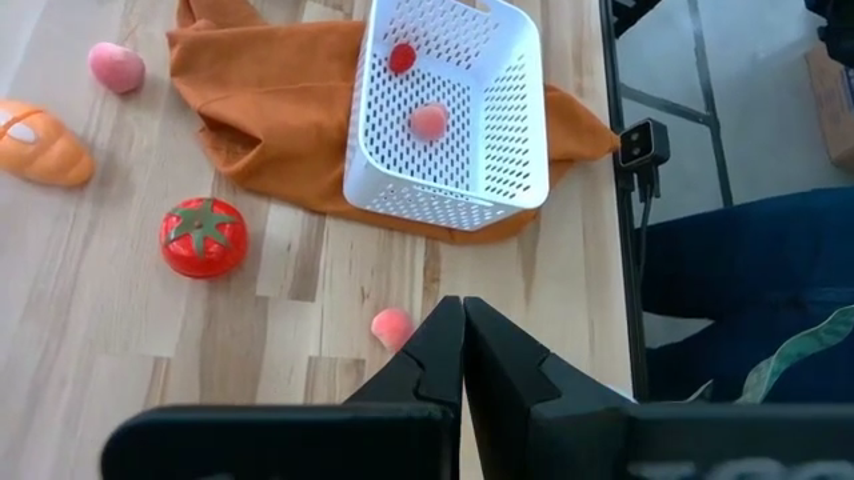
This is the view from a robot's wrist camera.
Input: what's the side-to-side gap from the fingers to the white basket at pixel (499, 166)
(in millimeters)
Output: right 51mm
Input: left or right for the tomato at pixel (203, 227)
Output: left
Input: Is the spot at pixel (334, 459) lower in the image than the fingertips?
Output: yep
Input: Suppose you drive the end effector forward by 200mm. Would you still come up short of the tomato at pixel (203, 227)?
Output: nope
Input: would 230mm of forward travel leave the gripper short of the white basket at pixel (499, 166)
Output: yep
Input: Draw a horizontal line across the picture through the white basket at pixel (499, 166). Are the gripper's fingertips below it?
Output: yep
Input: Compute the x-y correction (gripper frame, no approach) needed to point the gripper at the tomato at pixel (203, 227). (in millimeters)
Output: left 154mm, then down 28mm
